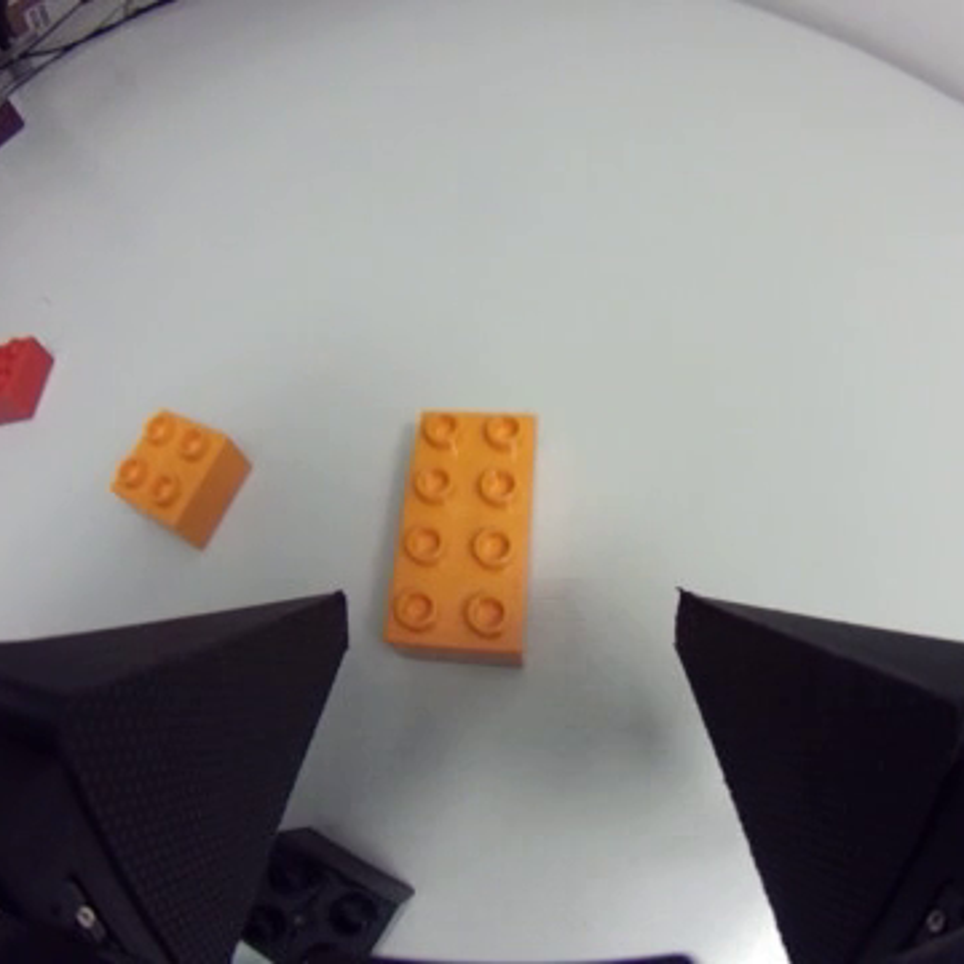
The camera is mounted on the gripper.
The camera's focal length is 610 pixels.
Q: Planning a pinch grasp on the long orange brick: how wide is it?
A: 3.0 cm.
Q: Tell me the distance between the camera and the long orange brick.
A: 14.5 cm.
